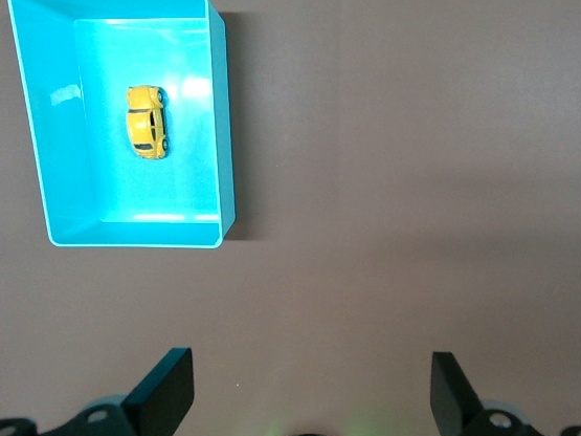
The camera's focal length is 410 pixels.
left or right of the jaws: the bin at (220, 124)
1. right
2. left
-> 2
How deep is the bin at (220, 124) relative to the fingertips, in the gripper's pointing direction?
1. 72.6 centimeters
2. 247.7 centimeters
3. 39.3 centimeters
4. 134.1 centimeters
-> 3
